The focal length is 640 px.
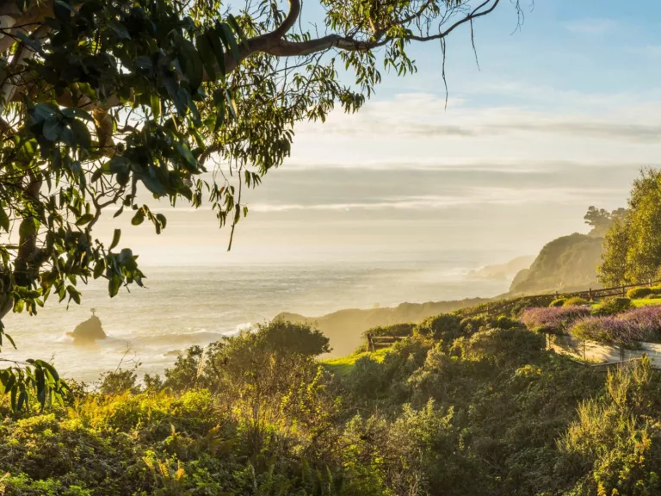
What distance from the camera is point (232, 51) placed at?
6.25 ft

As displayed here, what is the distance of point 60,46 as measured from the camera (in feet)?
7.48

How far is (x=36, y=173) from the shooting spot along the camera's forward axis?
3107mm

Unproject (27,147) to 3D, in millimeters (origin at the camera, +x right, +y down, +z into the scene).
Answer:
(-1267, -419, 2735)

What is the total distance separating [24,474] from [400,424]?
9.06 meters

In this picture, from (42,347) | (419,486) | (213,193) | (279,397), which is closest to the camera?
(213,193)

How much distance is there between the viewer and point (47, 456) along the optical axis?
20.2 feet

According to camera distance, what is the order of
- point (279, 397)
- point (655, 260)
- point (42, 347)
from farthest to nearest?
point (42, 347)
point (655, 260)
point (279, 397)

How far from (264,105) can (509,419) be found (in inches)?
430

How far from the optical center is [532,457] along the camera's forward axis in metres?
12.5

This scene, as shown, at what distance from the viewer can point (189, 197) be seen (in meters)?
2.40

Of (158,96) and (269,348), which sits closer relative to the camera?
(158,96)

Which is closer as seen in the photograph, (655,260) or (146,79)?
(146,79)

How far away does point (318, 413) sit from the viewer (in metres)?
8.55

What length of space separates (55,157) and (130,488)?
16.0 ft

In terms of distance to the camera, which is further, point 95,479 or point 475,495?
point 475,495

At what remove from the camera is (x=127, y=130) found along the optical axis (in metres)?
3.36

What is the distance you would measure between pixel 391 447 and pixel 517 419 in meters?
5.70

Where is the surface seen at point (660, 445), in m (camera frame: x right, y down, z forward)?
(5.81, 3.48, 11.02)

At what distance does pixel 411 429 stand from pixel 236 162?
8813 millimetres

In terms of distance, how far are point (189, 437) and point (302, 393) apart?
222 centimetres

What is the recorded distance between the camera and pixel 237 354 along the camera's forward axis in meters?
20.4

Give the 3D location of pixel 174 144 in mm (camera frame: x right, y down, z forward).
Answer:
(-501, -333, 2081)
